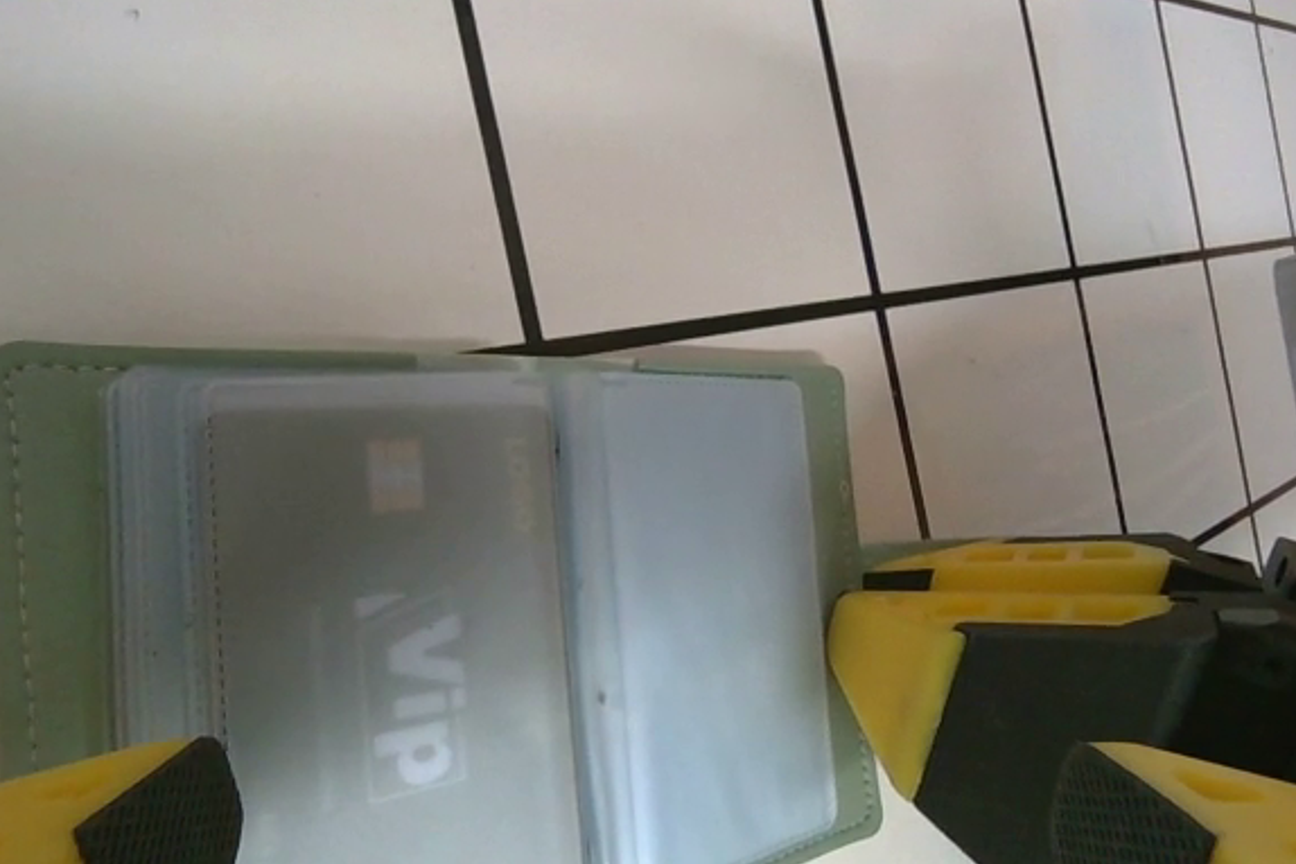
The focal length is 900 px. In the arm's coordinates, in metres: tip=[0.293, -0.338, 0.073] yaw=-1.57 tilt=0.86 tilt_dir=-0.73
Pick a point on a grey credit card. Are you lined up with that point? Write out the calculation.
Grey credit card: at (366, 682)
Going straight down, the gripper lands at: (428, 721)
Gap right in the image ≈ -0.010 m
Gap up in the image ≈ 0.007 m
Image right, in the arm's axes = (cos(yaw), sin(yaw)) = (cos(-1.57), sin(-1.57)) = (0.001, -1.000)
Image up, in the arm's axes = (-sin(yaw), cos(yaw)) = (1.000, 0.001)
Move = gap right × image right + gap up × image up = -0.010 × (0.001, -1.000) + 0.007 × (1.000, 0.001) = (0.007, 0.010) m
New position = tip + move = (0.293, -0.338) + (0.007, 0.010) = (0.300, -0.328) m
Distance to move = √(0.007² + 0.010²) = 0.012 m
Lined up (within 0.02 m)? 0.012 < 0.02, so yes
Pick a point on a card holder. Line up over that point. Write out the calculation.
Card holder: at (692, 398)
Going straight down, the gripper lands at: (428, 721)
Gap right in the image ≈ 0.051 m
Gap up in the image ≈ 0.056 m
Image right, in the arm's axes = (cos(yaw), sin(yaw)) = (cos(-1.57), sin(-1.57)) = (0.001, -1.000)
Image up, in the arm's axes = (-sin(yaw), cos(yaw)) = (1.000, 0.001)
Move = gap right × image right + gap up × image up = 0.051 × (0.001, -1.000) + 0.056 × (1.000, 0.001) = (0.056, -0.051) m
New position = tip + move = (0.293, -0.338) + (0.056, -0.051) = (0.349, -0.389) m
Distance to move = √(0.056² + (-0.051)²) = 0.076 m
Already lined up (within 0.02 m)? 0.076 ≥ 0.02, so no
